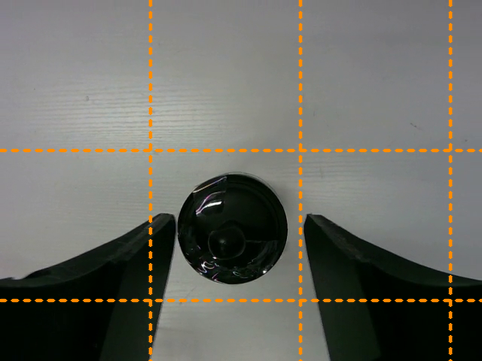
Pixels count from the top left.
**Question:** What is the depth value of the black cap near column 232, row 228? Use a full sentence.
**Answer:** The scene depth at the black cap near column 232, row 228 is 12.8cm.

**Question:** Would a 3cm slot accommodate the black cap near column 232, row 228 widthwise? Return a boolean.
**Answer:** false

